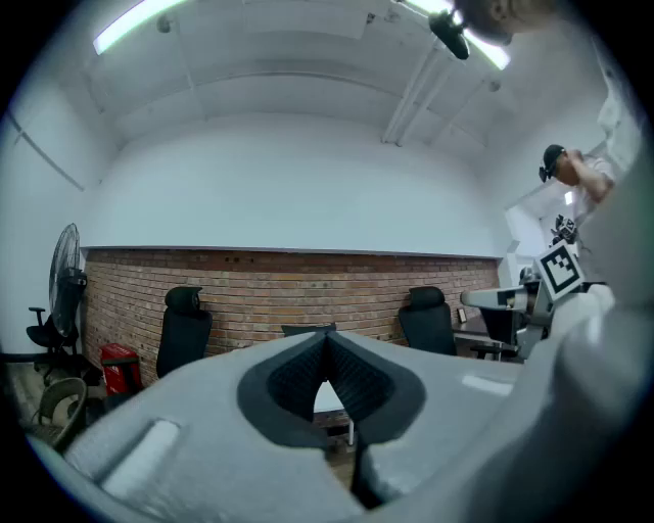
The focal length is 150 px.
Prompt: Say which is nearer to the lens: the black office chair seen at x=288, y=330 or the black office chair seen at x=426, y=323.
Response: The black office chair seen at x=288, y=330.

